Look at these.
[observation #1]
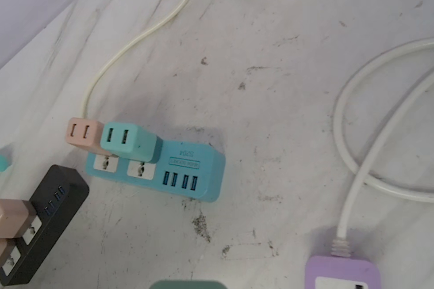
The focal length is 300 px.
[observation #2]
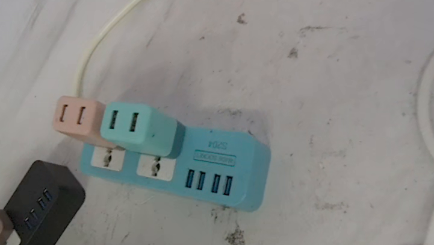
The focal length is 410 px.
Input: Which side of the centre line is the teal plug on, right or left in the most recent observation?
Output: left
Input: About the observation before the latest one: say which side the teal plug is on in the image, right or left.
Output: left
